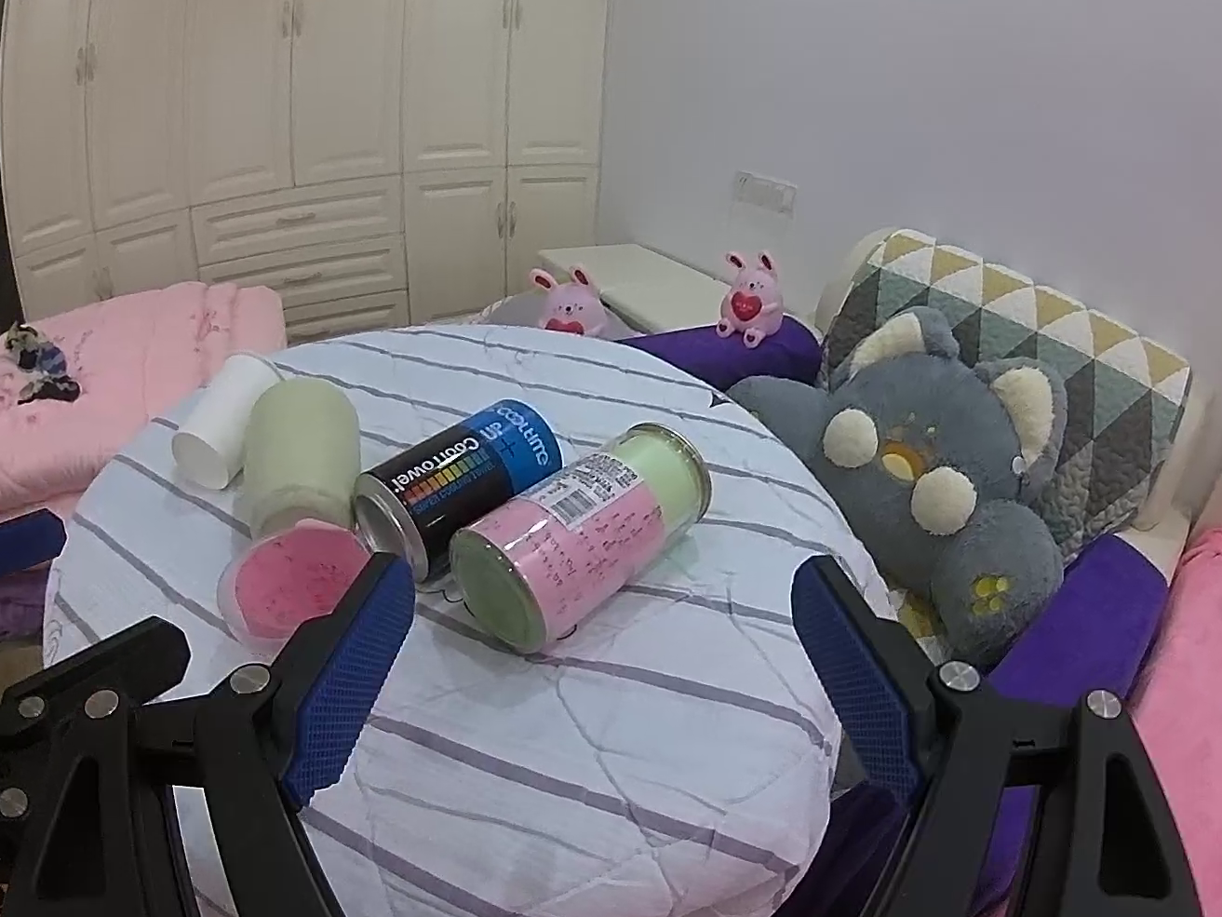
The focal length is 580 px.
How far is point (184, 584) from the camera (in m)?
0.257
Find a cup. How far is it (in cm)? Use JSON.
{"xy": [209, 440], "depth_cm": 31.3}
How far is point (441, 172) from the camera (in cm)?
192.2
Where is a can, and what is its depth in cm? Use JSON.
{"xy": [551, 554], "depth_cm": 23.8}
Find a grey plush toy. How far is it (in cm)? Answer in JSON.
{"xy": [928, 449], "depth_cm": 70.5}
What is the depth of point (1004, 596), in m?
0.524
